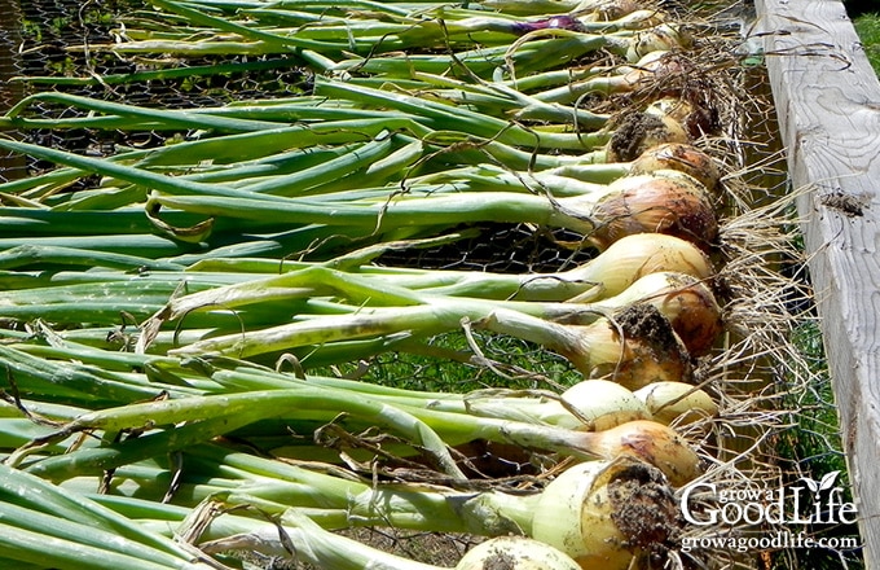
In this photo, does the clump of soil seen at (645, 511) lie less than 2 m from the point the shot was taken from?
Yes

Length of the straight line joining the onion seen at (579, 277) and the bent onion stalk seen at (360, 408)? [metres] Just the number.
0.253

How far are the yellow onion seen at (563, 408) and the clump of soil seen at (645, 511) from each other? [metres] Just the number.
0.132

From the camera's point of view, is the onion seen at (579, 277) more than 2 m away?
No

What's the distance to the yellow onion seen at (563, 408) from the camera position? [metres] Just the number.
1.081

Distance of the bent onion stalk seen at (360, 408) from the lens? [metres] Just the number.
1.046

